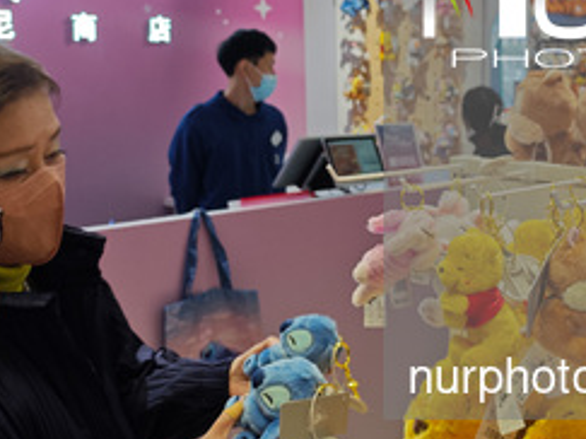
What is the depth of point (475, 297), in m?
1.301
